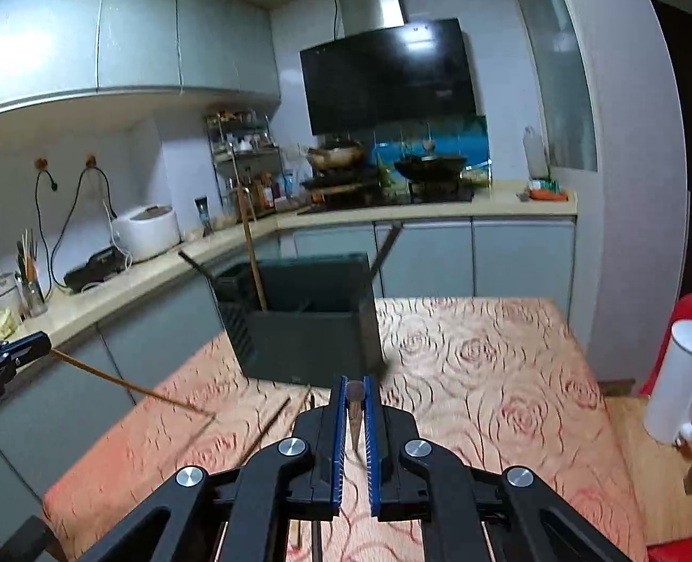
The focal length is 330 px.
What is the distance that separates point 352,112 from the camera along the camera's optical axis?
4.960 ft

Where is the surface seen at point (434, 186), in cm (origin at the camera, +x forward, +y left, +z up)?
(138.1, -39.0, 42.8)

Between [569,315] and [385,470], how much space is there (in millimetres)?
1262

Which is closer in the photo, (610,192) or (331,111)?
(610,192)

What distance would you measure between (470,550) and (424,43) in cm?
172.7

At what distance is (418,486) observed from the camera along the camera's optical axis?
6.5 centimetres

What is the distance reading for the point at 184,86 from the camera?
1091mm

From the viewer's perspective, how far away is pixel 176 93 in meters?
1.078

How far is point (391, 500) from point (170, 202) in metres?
1.543

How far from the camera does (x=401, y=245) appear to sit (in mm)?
1215

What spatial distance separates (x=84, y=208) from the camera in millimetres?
1101

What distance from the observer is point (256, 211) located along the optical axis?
1.563m

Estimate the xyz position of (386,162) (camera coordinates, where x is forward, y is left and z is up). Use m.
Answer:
(1.660, -0.210, 0.635)

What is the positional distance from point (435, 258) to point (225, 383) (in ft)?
3.008

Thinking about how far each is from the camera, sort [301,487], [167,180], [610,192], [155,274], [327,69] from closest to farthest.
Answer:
[301,487] < [610,192] < [155,274] < [167,180] < [327,69]

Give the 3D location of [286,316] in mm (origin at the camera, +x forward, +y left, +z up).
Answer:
(392, 72, -42)

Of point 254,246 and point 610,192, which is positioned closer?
point 610,192

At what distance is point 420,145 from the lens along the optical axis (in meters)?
1.558

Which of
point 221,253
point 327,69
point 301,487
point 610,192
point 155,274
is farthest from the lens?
point 327,69

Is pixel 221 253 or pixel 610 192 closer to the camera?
pixel 610 192

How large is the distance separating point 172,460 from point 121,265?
41.54 inches

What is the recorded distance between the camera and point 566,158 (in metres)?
1.002

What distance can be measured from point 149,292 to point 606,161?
130.1cm
